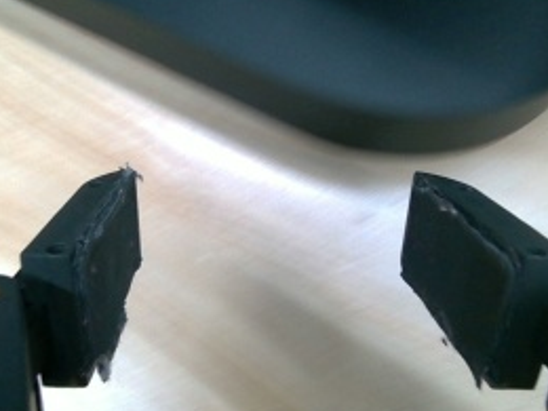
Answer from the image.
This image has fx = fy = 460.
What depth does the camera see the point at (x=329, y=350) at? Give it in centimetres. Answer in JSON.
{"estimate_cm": 13.9}

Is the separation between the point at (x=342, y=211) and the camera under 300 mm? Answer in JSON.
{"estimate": true}

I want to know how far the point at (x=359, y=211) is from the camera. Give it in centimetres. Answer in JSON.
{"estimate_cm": 15.4}

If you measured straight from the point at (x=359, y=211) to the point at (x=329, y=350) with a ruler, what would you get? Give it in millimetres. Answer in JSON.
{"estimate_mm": 45}

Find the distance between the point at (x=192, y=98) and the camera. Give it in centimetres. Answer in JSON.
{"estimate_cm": 16.9}

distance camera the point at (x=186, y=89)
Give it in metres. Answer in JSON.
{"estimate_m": 0.170}

